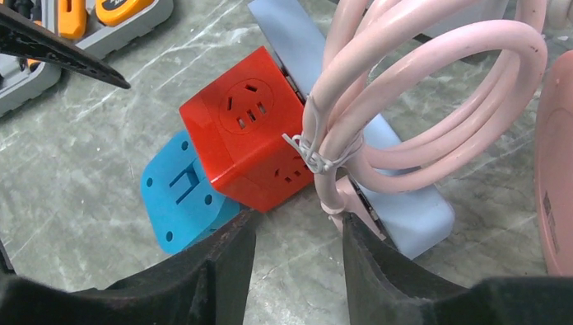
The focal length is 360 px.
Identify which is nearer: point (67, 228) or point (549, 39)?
point (549, 39)

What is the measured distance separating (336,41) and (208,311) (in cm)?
8.3

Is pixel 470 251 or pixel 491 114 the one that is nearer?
pixel 491 114

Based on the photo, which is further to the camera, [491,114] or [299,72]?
[299,72]

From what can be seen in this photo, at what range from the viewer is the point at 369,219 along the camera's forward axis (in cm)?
15.3

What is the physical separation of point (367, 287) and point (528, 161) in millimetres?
154

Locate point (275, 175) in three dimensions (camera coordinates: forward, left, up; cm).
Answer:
(18.7, 0.6, -0.7)

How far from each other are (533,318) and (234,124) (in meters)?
0.162

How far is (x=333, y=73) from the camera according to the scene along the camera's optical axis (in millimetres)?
97

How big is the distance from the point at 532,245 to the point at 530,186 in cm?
3.0

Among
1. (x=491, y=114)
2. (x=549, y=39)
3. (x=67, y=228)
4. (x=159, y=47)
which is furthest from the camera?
(x=159, y=47)

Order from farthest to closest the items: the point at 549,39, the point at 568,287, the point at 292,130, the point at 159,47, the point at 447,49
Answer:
the point at 159,47 → the point at 549,39 → the point at 292,130 → the point at 447,49 → the point at 568,287

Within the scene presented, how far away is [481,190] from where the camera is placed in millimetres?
181

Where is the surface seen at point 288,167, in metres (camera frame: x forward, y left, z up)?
(0.184, -0.001, -0.002)

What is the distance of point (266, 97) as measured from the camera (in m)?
0.179

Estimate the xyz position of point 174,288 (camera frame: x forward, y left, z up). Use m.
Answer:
(0.071, 0.022, -0.025)

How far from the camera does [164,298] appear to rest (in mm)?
62

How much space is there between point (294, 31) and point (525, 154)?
138 millimetres

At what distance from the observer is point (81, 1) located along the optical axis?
349 mm

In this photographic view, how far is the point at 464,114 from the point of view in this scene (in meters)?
0.134

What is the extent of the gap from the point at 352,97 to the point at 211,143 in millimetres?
95

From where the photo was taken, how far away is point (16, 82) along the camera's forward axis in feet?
1.118

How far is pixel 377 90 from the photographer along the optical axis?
3.89 inches
